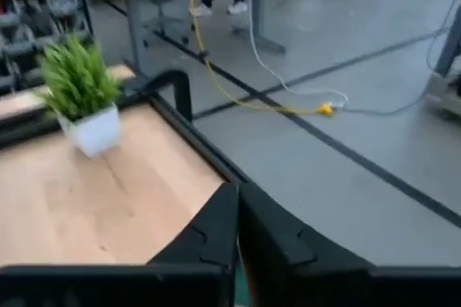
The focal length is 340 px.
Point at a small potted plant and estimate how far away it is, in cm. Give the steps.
Position in the image: (82, 93)
Opposite edges: (52, 45), (113, 144)
Size in pixels = sqrt((113 - 52)^2 + (144 - 45)^2) = 116 px
Real size ≈ 16.1 cm
Distance from the camera = focal length * real size / size in pixels = 340 * 16.1 / 116 = 47.2 cm
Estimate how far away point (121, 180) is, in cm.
45.1
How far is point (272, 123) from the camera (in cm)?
206.8
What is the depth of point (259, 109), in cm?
221.3
